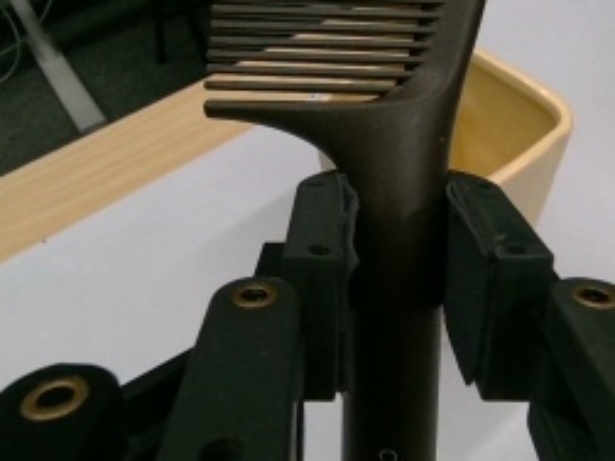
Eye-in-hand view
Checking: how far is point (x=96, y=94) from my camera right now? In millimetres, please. 1473 millimetres from the camera.
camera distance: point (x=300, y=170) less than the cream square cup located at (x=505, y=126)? nope
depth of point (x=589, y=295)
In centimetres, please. About 6.9 centimetres.
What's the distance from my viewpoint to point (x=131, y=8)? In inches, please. Looks like 67.6 inches.
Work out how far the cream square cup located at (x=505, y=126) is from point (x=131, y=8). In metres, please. It's about 1.748 metres.
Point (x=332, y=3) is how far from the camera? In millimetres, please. Estimated at 96 millimetres.
